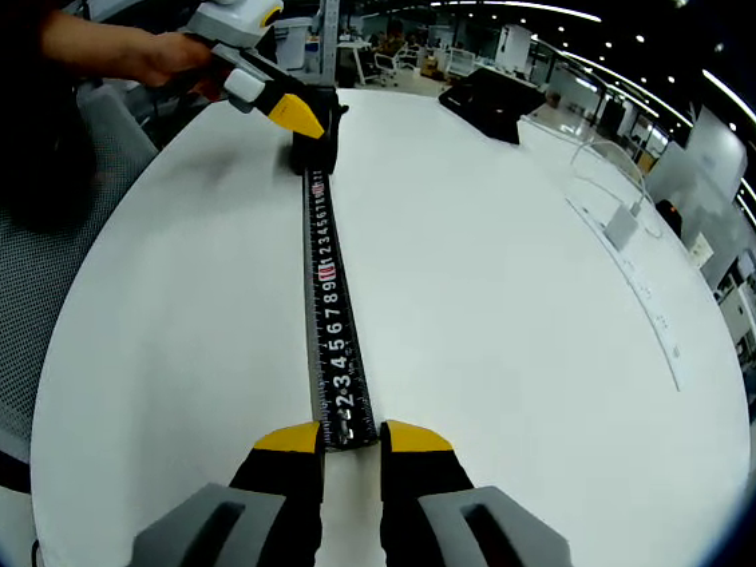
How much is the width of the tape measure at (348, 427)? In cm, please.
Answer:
2.5 centimetres
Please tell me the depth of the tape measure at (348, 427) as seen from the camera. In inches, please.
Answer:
4.3 inches
